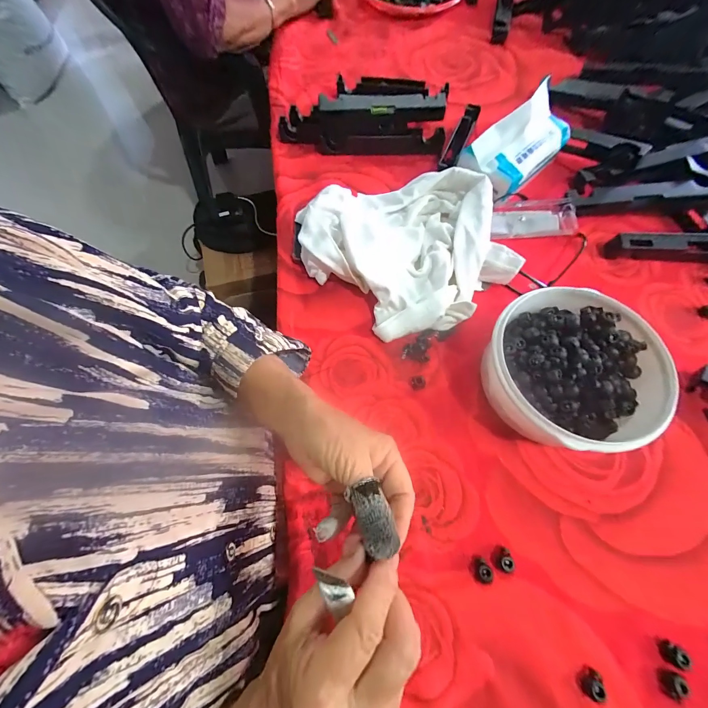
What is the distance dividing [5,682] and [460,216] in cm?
48.4

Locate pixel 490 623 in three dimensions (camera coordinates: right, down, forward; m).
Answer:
(0.119, 0.235, 0.271)

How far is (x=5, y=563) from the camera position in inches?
4.41

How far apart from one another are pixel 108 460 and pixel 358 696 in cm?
17.7

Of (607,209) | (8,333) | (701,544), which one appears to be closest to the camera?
(8,333)

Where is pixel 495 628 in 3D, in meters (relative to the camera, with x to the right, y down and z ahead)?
(0.122, 0.238, 0.269)

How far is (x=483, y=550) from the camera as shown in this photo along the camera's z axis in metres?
0.296

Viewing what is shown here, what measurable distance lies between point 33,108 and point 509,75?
184.3cm

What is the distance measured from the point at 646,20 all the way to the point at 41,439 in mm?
1011

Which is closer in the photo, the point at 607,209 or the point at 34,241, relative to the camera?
the point at 34,241

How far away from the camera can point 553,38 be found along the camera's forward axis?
0.622m

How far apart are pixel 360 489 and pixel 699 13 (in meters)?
0.936

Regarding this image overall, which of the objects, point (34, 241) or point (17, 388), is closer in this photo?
point (17, 388)

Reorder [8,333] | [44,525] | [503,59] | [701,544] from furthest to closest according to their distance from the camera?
[503,59] → [701,544] → [8,333] → [44,525]

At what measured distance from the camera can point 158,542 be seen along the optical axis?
0.578ft

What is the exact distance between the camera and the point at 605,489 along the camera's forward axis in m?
0.316

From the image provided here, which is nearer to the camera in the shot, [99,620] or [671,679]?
[99,620]

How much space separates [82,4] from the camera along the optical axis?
4.554ft

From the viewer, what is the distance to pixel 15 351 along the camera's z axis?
157 mm

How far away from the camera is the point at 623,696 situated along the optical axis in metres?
0.251

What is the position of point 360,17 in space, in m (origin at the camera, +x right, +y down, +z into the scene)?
(0.013, -0.698, 0.644)

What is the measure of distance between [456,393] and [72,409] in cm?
32.8

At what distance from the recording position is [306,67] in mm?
597
